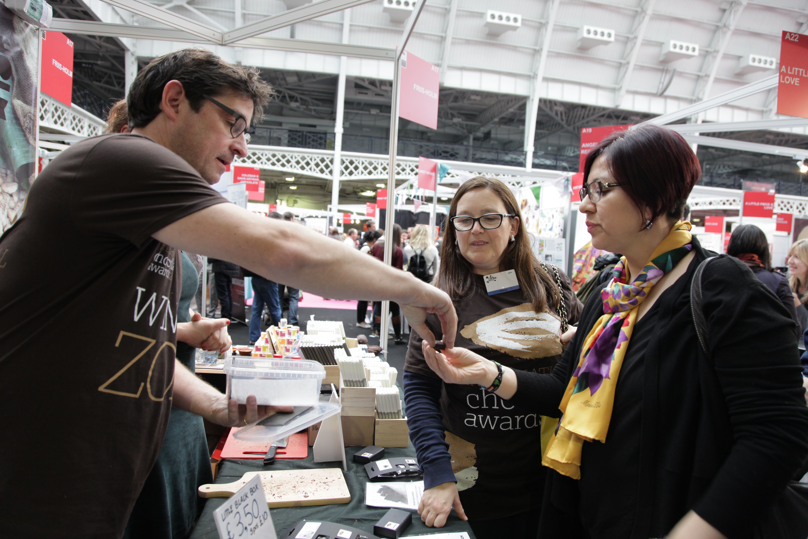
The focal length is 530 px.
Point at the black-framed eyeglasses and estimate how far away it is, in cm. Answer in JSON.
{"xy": [482, 220], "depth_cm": 122.3}
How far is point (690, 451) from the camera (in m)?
0.78
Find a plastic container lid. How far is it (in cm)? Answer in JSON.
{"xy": [288, 427], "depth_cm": 79.1}
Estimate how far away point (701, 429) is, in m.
0.77
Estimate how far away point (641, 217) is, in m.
0.88
